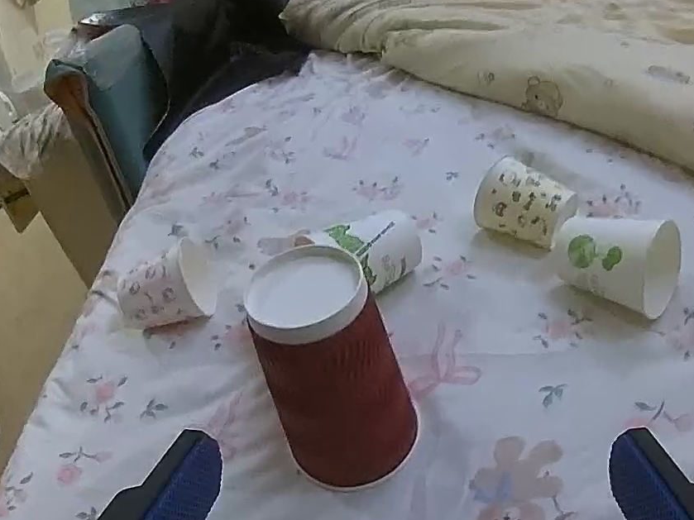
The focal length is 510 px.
With an aperture of 1.2 inches, is the gripper wide enough for the red ripple-walled cup at [327, 357]? (yes/no) Answer: no
in the frame, does the white paper cup at [625, 260] sit left or right of the red ripple-walled cup at [327, 357]? Answer: right
With respect to the red ripple-walled cup at [327, 357], does the white paper cup at [625, 260] appear down or up in the frame? Answer: up
